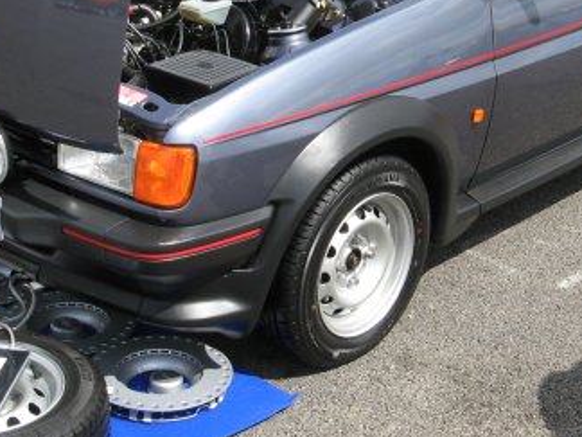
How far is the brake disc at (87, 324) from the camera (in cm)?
369.1
